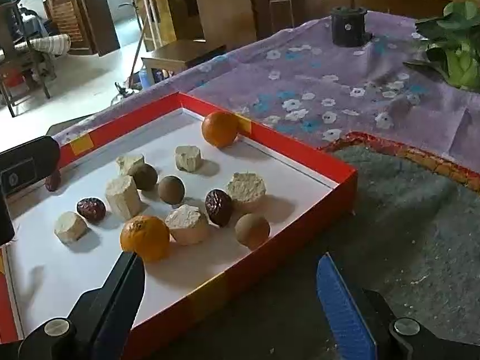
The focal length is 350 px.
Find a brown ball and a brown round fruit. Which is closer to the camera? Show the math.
Brown ball: pixel (251, 229), depth ≈ 22.3 cm
Brown round fruit: pixel (217, 201), depth ≈ 25.0 cm
Depths: 22.3 < 25.0
Closer to the camera: brown ball
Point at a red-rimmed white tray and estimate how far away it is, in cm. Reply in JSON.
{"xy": [37, 277], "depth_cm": 23.5}
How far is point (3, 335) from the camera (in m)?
0.166
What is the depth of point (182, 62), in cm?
144.7
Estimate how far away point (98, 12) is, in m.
3.394
